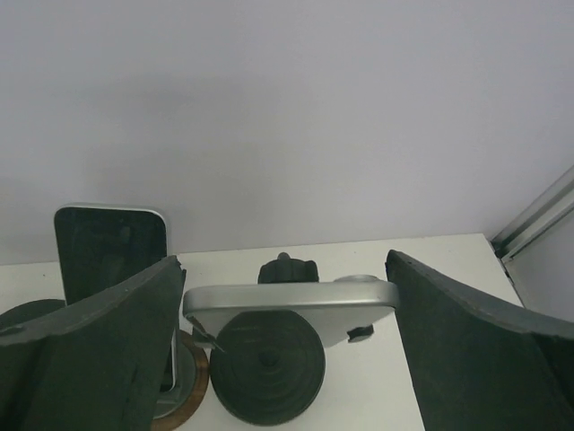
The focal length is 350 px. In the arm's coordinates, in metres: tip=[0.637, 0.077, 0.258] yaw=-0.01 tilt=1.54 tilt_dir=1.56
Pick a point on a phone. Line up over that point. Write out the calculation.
Phone: at (106, 242)
Going straight down, the gripper lands at: (264, 383)
Gap right in the image ≈ -0.106 m
Gap up in the image ≈ 0.045 m
Image right, in the arm's axes = (cos(yaw), sin(yaw)) = (cos(-0.01), sin(-0.01)) = (1.000, -0.010)
Image up, in the arm's axes = (-sin(yaw), cos(yaw)) = (0.010, 1.000)
Move = gap right × image right + gap up × image up = -0.106 × (1.000, -0.010) + 0.045 × (0.010, 1.000) = (-0.106, 0.046) m
Target = tip + move = (0.637, 0.077) + (-0.106, 0.046) = (0.531, 0.123) m
Length of the move = √((-0.106)² + 0.046²) = 0.116 m
Lined up to begin with (within 0.02 m)? 0.116 ≥ 0.02, so no
